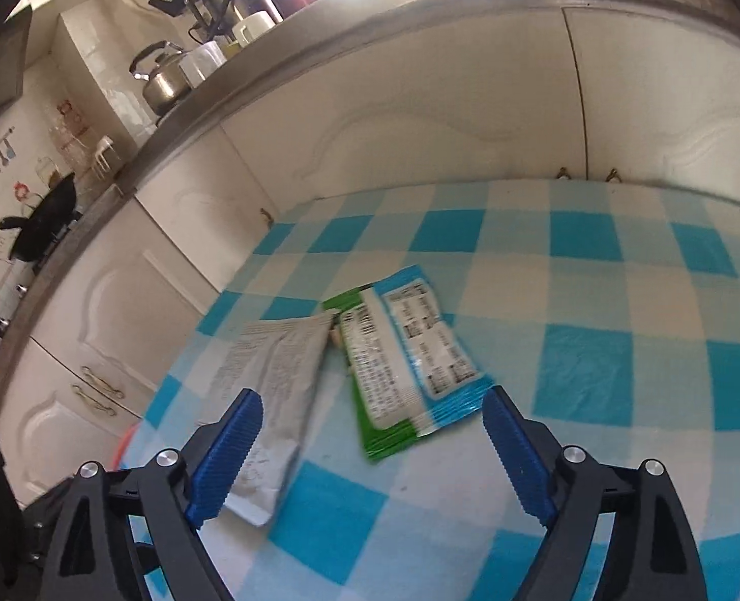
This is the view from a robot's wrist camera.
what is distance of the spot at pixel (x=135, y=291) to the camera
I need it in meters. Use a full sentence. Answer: In this image, the depth of the spot at pixel (x=135, y=291) is roughly 0.587 m.
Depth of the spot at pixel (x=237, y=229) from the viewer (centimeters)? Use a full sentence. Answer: The spot at pixel (x=237, y=229) sits 51.4 cm from the camera.
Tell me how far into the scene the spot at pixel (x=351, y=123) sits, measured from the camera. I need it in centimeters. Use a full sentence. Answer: Looking through the camera, the spot at pixel (x=351, y=123) is about 28.3 cm away.
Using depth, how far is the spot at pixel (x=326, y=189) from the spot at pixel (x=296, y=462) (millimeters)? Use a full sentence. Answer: The direct distance between the spot at pixel (x=326, y=189) and the spot at pixel (x=296, y=462) works out to 312 mm.
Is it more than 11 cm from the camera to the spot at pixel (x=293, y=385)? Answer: yes
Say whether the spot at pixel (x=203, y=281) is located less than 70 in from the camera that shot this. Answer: yes
